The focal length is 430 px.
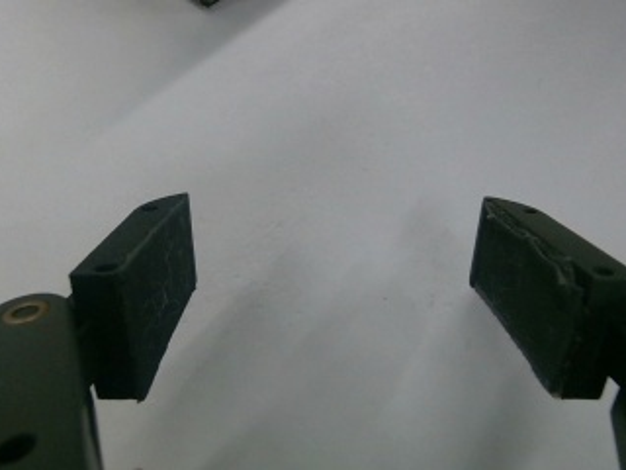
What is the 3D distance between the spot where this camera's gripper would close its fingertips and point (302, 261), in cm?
2.6

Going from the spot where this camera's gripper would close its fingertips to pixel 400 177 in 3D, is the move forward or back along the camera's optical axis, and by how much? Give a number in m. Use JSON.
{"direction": "forward", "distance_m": 0.033}

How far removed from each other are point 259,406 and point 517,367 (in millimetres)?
69

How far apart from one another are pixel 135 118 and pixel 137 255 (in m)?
0.10

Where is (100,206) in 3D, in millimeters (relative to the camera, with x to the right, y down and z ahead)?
(-73, -10, 145)

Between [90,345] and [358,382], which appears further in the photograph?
[358,382]

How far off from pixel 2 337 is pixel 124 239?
0.080ft

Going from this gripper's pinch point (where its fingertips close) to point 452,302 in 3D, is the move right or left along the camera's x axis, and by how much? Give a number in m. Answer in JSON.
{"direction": "right", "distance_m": 0.036}

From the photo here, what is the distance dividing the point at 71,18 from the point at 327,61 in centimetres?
12.4

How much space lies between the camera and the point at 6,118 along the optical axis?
0.17 m

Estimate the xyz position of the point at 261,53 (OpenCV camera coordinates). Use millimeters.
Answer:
(-21, -74, 172)

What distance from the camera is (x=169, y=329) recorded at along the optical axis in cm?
9.0

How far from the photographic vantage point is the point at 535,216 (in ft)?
0.30

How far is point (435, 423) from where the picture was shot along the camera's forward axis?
107 millimetres

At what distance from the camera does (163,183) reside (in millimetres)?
147

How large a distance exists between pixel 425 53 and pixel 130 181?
0.12 metres

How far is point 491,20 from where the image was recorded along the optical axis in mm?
171

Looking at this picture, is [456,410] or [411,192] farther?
[411,192]

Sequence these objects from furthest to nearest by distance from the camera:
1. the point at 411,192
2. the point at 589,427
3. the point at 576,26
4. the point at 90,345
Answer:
the point at 576,26, the point at 411,192, the point at 589,427, the point at 90,345

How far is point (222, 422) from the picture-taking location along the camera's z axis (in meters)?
0.11

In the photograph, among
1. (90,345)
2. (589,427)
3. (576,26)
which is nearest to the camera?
(90,345)

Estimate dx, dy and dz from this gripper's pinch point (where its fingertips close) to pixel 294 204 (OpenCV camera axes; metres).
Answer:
(-0.009, -0.005, 0.031)

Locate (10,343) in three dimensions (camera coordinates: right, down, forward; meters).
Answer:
(-0.046, 0.016, 0.063)

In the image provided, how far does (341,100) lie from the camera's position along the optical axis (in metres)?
0.16

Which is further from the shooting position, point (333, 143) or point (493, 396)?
point (333, 143)

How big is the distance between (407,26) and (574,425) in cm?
15.0

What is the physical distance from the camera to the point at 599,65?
156 mm
